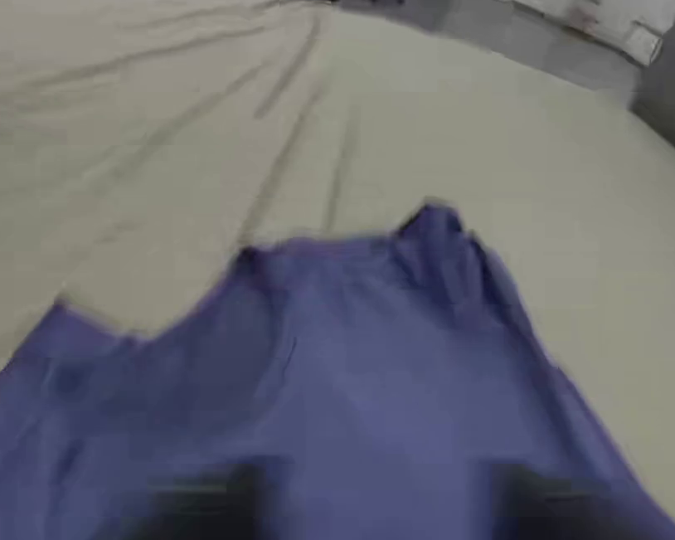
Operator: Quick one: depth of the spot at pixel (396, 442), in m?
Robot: 0.300m
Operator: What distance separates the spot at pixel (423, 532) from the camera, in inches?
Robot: 10.0in
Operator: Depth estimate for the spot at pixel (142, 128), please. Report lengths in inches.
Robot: 20.2in
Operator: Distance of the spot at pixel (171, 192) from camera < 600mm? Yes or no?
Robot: Yes
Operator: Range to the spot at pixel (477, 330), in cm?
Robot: 38.7cm
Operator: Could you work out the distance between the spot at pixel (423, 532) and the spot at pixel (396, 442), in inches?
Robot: 2.5in
